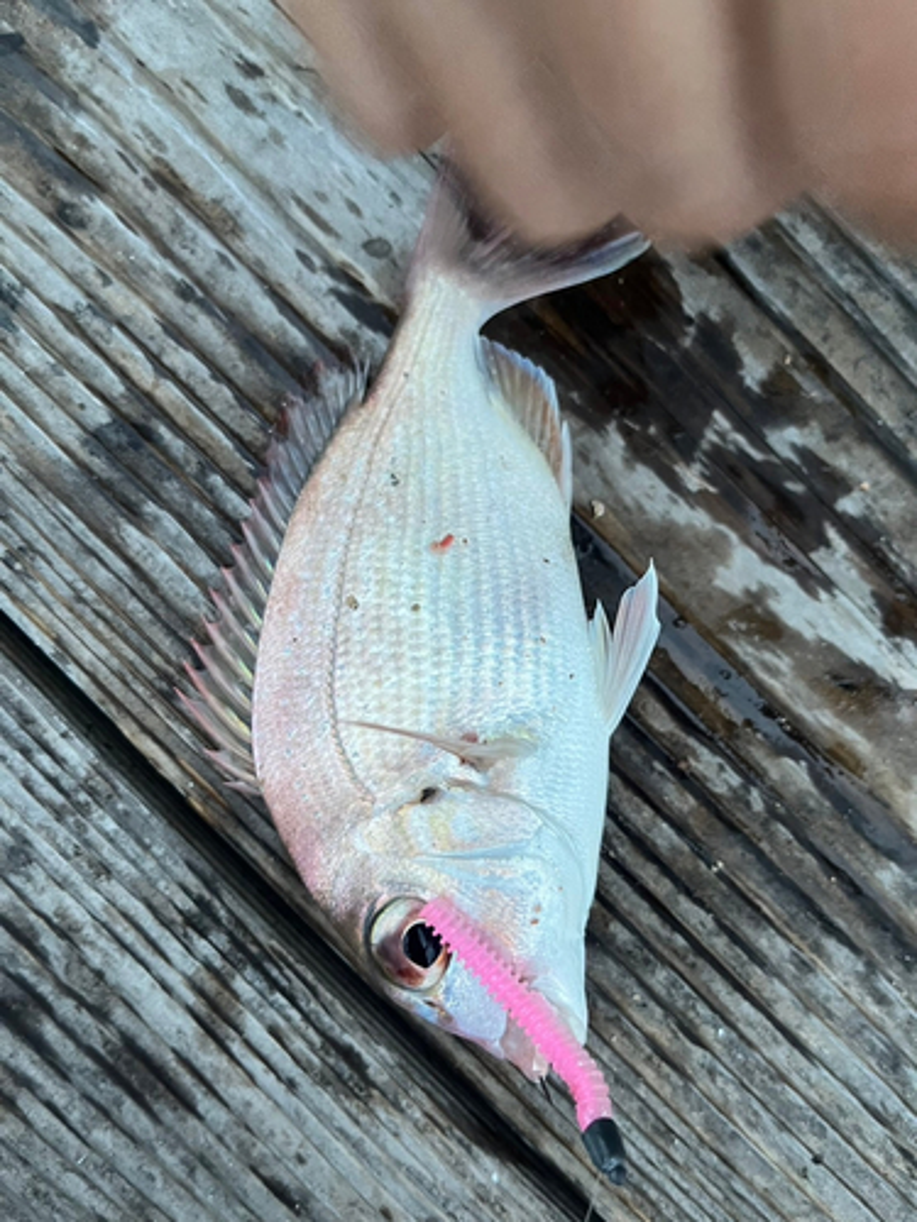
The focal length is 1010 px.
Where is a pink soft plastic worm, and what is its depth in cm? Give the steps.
Location: (536, 1032)
Opposite edges: (441, 900), (624, 1174)
Span in pixels = √((624 - 441)² + (1174 - 900)²) = 329 px
Real span ≈ 5.6 cm
Depth = focal length · real span / span in pixels = 1010 · 5.6 / 329 = 17.2 cm
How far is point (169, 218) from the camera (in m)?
0.25
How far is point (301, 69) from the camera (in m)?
0.24
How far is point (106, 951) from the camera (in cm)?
25.3
